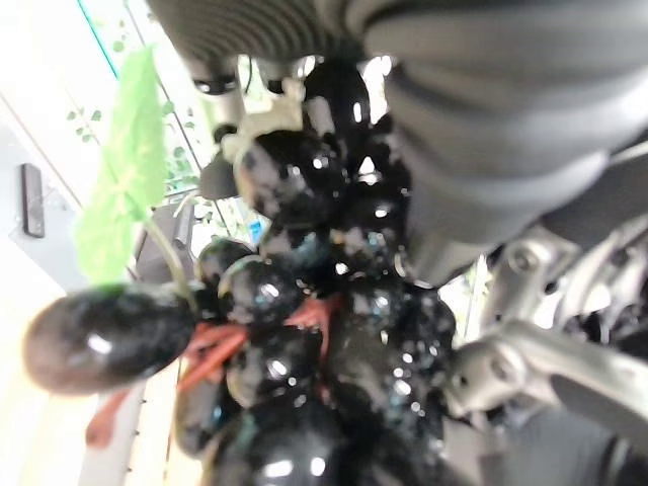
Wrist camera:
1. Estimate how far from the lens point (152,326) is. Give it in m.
The depth is 0.087m.
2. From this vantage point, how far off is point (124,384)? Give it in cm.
The depth is 8.5cm.
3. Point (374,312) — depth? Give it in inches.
That's 3.8in.
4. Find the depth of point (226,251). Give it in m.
0.117m from the camera.
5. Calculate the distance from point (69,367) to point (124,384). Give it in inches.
Roughly 0.5in.
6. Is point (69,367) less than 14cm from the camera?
Yes
